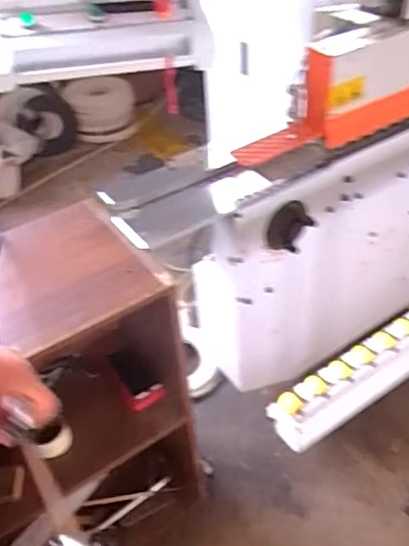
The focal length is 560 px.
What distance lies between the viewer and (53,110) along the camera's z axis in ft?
9.105

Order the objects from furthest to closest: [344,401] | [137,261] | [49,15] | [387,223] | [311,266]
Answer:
[387,223] > [311,266] > [49,15] > [137,261] > [344,401]

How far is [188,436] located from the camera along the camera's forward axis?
160.0cm

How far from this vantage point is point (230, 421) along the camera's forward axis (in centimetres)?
175.4

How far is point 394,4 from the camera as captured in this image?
120.6cm

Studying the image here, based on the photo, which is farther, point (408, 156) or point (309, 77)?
point (408, 156)

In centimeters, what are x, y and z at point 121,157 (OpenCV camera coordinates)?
(-41.7, -58.3, 282.5)

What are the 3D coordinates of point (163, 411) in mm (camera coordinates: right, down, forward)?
(-94, 322, 1302)

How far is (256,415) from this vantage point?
5.734 feet

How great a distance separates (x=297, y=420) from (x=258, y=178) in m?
0.631

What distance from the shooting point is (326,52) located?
1.173 m

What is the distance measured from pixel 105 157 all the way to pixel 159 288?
77.96 inches

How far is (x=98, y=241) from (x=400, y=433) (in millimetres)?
1205

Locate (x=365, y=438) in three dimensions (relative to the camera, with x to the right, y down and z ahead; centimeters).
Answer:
(49.4, 50.9, 169.0)

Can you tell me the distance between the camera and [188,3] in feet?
3.857

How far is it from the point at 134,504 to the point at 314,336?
0.676m

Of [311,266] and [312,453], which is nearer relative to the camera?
[311,266]

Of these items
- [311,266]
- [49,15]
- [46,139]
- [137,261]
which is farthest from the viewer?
[46,139]

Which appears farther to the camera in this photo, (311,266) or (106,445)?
(311,266)

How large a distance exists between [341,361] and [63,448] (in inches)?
26.29

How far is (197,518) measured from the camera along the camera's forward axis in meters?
1.578

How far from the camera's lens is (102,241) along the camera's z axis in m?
1.081

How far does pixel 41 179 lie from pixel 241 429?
5.382ft
